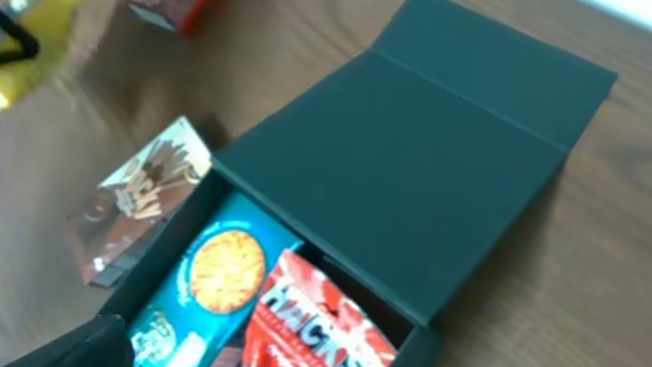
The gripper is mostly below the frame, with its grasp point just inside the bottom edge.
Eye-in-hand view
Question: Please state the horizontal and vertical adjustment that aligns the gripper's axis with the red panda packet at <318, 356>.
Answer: Move 49mm left and 200mm down.

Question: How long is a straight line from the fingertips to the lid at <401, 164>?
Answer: approx 310mm

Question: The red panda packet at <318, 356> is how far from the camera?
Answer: Maybe 362mm.

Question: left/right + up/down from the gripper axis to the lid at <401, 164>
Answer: You'd move 6mm right and 102mm down.

